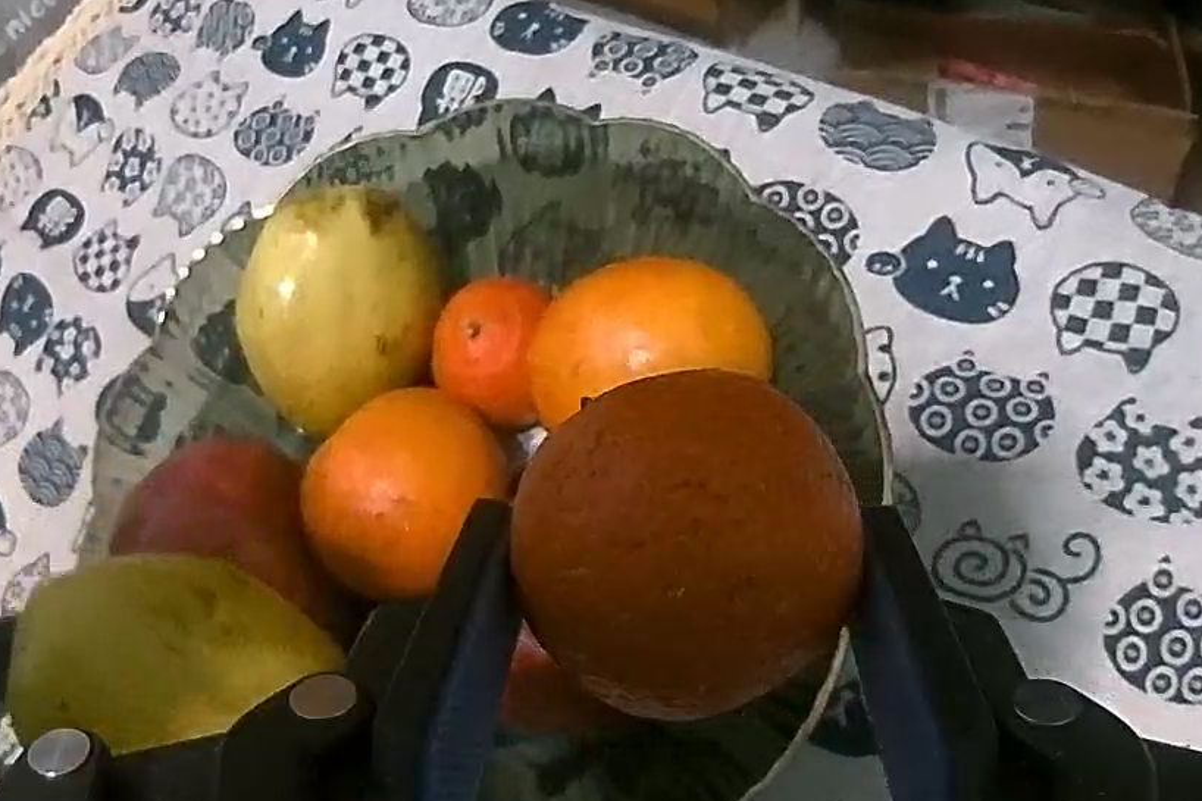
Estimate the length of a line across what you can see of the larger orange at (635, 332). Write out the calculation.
Actual span: about 6.0 cm
Endpoints: (529, 357), (755, 305)
Span in pixels = sqrt((755 - 529)^2 + (357 - 305)^2) = 232 px
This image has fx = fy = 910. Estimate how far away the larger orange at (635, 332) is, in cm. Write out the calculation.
Depth = focal length * actual span / span in pixels = 910 * 6.0 / 232 = 23.5 cm
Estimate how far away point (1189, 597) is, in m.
0.20
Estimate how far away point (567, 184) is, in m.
0.32
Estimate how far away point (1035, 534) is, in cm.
22.4
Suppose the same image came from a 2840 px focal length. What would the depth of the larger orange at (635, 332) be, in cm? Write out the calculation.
Depth = focal length * actual span / span in pixels = 2840 * 6.0 / 232 = 73.4 cm
